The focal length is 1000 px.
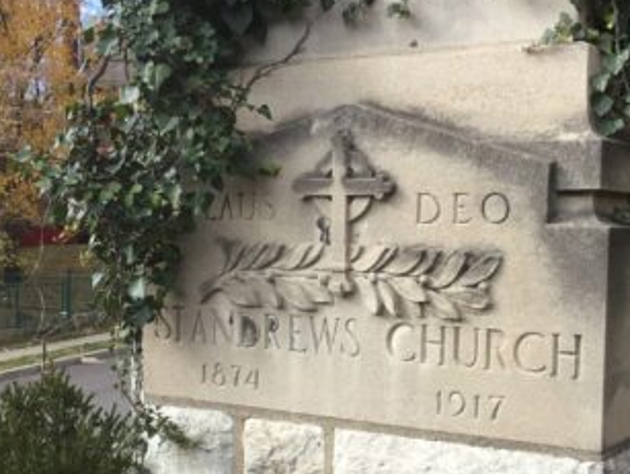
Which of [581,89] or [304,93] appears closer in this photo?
[581,89]

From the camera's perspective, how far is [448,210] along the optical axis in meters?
2.78

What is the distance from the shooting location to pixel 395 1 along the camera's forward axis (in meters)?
2.98

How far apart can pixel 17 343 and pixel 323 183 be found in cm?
2073

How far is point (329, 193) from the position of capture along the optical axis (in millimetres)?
2977

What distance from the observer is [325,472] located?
301cm

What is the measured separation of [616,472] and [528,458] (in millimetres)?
234

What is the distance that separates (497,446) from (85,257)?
62.1 inches

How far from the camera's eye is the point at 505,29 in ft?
9.15

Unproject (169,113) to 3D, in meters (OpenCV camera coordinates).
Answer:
(-0.44, -0.37, 3.09)

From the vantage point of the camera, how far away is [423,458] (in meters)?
2.81

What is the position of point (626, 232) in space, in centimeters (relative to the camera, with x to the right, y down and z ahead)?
(82, -1, 260)

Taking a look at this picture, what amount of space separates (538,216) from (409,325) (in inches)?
19.5

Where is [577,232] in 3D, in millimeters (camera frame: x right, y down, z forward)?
(679, -10, 2572)

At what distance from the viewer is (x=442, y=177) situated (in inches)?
110

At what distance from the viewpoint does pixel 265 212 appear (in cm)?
314

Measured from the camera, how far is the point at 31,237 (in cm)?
2649

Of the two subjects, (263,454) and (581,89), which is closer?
(581,89)

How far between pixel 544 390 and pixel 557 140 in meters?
0.66

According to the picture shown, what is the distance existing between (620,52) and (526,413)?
3.20ft

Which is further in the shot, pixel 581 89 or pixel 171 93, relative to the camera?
pixel 171 93
